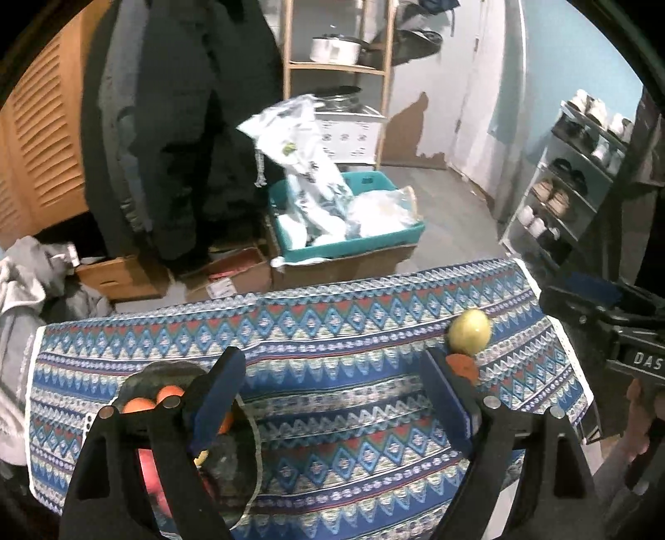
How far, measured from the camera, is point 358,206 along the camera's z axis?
22.83 inches

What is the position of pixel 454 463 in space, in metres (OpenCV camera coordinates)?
(0.168, 0.249, 0.249)

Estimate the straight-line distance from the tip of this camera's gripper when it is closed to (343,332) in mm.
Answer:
253

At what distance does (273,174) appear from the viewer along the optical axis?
0.597 m

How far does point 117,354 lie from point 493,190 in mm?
1996

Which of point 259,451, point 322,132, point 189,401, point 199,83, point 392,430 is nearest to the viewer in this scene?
point 189,401

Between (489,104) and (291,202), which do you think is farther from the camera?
(489,104)

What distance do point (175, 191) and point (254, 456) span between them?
486 millimetres

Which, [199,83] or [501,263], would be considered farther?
[501,263]

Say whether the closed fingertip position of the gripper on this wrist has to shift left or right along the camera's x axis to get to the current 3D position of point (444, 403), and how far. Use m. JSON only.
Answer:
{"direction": "right", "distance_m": 0.043}

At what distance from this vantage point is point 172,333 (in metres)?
0.343

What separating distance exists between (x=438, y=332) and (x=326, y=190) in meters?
0.375

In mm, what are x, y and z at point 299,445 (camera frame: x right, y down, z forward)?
(-37, 194, 253)

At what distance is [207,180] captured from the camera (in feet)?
1.718

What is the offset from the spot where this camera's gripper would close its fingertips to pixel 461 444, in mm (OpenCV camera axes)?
(42, 18, -69)

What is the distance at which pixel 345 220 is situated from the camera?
0.597 m

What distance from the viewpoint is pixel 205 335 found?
0.352 metres

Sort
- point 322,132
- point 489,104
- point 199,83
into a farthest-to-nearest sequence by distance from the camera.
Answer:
point 489,104 > point 322,132 > point 199,83

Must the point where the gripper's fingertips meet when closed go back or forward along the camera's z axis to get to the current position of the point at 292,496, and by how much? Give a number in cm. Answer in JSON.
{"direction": "forward", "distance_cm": 7.5}

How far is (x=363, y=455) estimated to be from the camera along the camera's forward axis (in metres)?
0.263

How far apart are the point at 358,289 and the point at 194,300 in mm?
489

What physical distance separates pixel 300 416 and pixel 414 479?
0.173m

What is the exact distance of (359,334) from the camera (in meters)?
0.381

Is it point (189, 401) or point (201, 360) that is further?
point (201, 360)

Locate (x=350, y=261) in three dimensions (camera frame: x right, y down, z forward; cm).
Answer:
(4.4, -4.2, 58.1)

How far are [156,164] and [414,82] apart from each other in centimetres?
155.1

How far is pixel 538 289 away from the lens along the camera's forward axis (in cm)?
44.1
